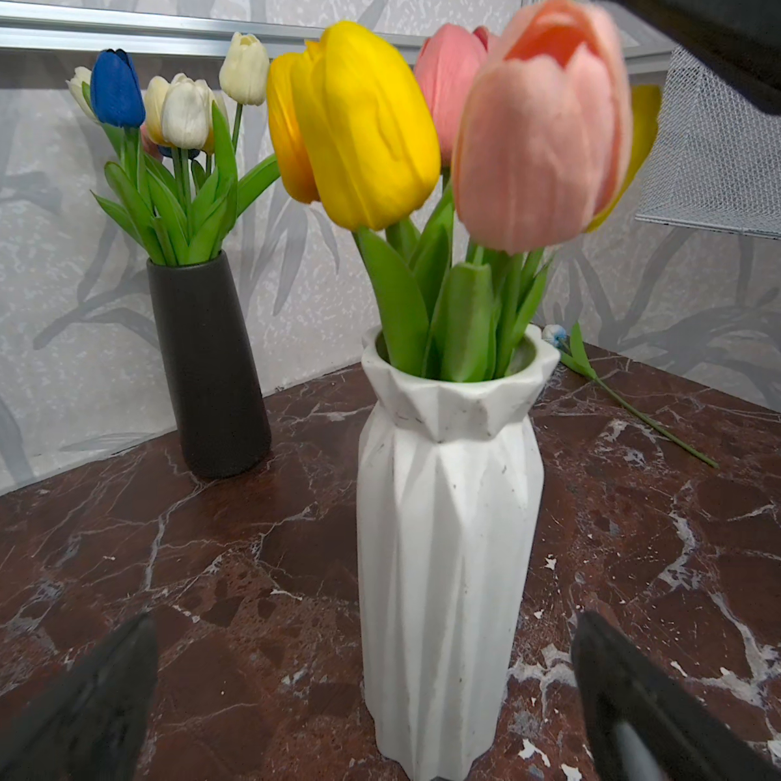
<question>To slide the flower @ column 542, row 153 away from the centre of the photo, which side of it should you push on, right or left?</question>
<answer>Left.</answer>
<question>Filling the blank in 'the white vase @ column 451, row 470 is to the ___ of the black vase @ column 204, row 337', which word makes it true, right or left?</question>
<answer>Right.</answer>
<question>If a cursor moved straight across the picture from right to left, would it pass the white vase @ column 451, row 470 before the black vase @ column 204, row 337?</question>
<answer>Yes.</answer>
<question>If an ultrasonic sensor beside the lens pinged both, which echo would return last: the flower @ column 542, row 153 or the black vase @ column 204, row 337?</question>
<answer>The black vase.</answer>
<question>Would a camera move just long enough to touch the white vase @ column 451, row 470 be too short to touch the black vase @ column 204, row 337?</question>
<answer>Yes.</answer>
